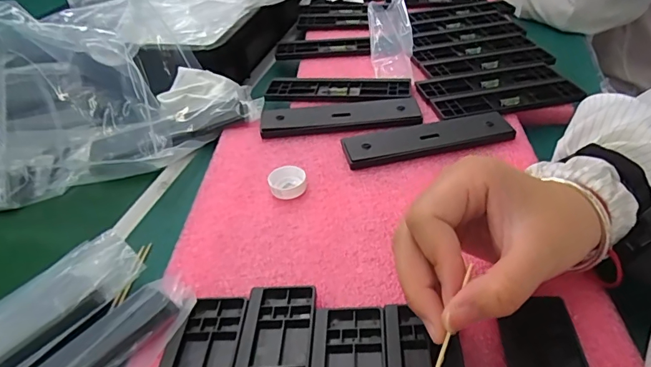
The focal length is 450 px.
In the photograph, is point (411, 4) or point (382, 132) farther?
point (411, 4)

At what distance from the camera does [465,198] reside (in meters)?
0.22

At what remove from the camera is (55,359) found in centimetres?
27.9

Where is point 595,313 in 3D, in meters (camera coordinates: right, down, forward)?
(0.166, 0.080, 0.260)

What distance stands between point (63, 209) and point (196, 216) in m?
0.18

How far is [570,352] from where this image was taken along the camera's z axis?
0.27 m

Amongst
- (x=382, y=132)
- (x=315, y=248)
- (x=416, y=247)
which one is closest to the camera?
(x=416, y=247)

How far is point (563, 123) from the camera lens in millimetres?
457

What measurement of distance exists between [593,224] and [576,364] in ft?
0.31

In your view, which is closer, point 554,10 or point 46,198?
point 46,198

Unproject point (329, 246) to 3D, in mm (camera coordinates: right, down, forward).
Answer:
(4, 46, 329)

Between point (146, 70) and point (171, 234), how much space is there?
9.21 inches

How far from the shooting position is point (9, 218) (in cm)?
45.7

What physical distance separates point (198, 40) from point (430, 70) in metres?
0.27

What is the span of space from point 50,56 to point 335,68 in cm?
31.8

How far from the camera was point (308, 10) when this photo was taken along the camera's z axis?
2.286 feet

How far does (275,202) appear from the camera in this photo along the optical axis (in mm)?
374

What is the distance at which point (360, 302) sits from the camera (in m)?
0.29

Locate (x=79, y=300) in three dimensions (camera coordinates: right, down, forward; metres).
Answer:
(-0.159, 0.077, 0.307)

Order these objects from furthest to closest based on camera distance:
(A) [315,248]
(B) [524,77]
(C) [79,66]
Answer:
(C) [79,66] → (B) [524,77] → (A) [315,248]

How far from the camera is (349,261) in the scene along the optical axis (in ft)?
1.04

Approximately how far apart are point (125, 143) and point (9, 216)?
0.405ft

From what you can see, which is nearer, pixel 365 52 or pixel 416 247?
pixel 416 247
